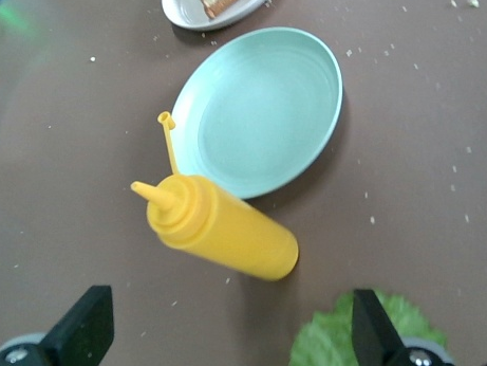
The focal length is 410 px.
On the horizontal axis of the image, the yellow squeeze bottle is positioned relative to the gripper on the left.
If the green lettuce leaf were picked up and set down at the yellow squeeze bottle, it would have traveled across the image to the left.
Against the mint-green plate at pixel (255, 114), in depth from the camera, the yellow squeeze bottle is closer.
